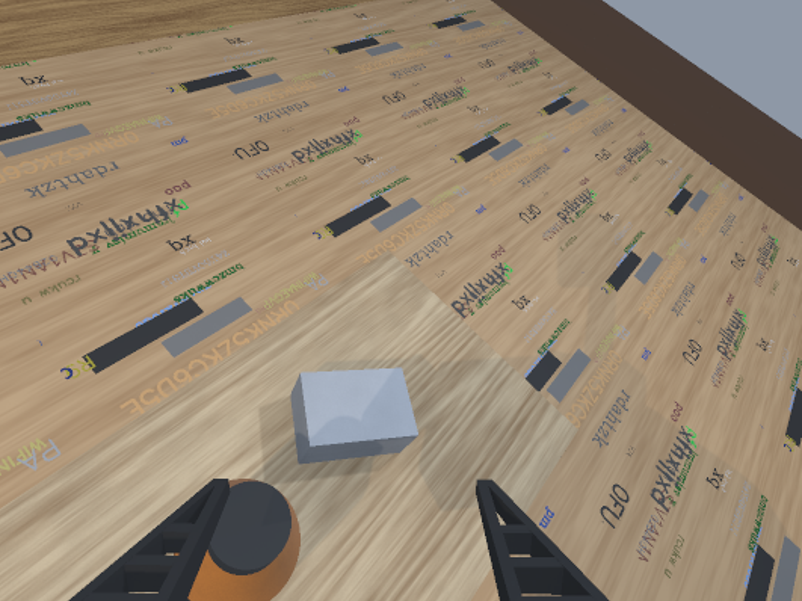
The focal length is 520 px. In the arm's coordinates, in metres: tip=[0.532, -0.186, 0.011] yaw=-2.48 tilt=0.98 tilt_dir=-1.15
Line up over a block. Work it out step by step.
Block: at (351, 414)
Where the gripper would land if it went straight down: (287, 551)
Offset right in the picture ≈ 0.039 m
Offset up in the picture ≈ 0.085 m
Picture right, in the arm's axes = (cos(yaw), sin(yaw)) = (cos(-2.48), sin(-2.48)) = (-0.789, -0.614)
Picture up, in the arm's axes = (-sin(yaw), cos(yaw)) = (0.614, -0.789)
Move = offset right · picture right + offset up · picture up = 0.039 · (-0.789, -0.614) + 0.085 · (0.614, -0.789) = (0.021, -0.091) m
Target = tip + move = (0.532, -0.186) + (0.021, -0.091) = (0.553, -0.277) m
Length of the move = √(0.021² + (-0.091)²) = 0.093 m
Lined up before moving (within 0.02 m)? 0.093 ≥ 0.02, so no
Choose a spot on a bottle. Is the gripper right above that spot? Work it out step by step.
Bottle: at (243, 553)
Where the gripper would land if it went straight down: (287, 551)
Offset right in the picture ≈ -0.019 m
Offset up in the picture ≈ -0.006 m
Picture right, in the arm's axes = (cos(yaw), sin(yaw)) = (cos(-2.48), sin(-2.48)) = (-0.789, -0.614)
Picture up, in the arm's axes = (-sin(yaw), cos(yaw)) = (0.614, -0.789)
Move = offset right · picture right + offset up · picture up = -0.019 · (-0.789, -0.614) + (-0.006) · (0.614, -0.789) = (0.011, 0.016) m
Target = tip + move = (0.532, -0.186) + (0.011, 0.016) = (0.543, -0.170) m
Length of the move = √(0.011² + 0.016²) = 0.019 m
Lined up (within 0.02 m)? 0.019 < 0.02, so yes
